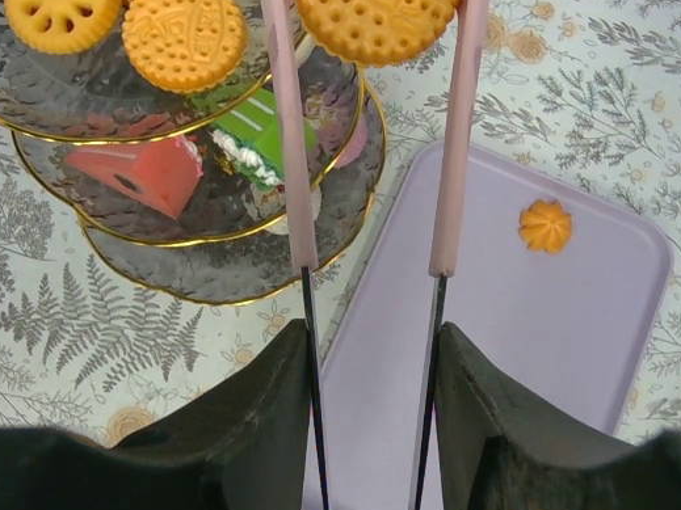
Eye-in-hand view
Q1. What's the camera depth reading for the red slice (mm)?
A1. 288mm

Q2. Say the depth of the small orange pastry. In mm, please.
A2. 443mm

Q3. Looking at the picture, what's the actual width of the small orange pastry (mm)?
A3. 41mm

